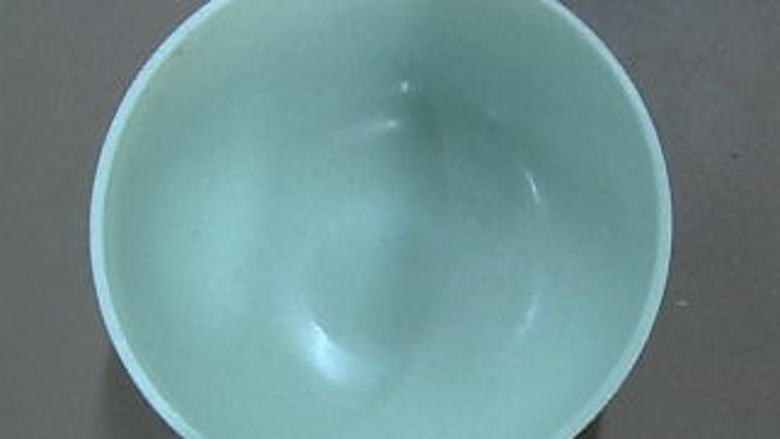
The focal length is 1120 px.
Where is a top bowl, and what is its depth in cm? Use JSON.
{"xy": [381, 207], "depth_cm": 31.4}
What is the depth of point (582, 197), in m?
0.291
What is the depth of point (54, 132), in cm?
32.1
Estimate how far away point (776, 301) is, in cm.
31.5
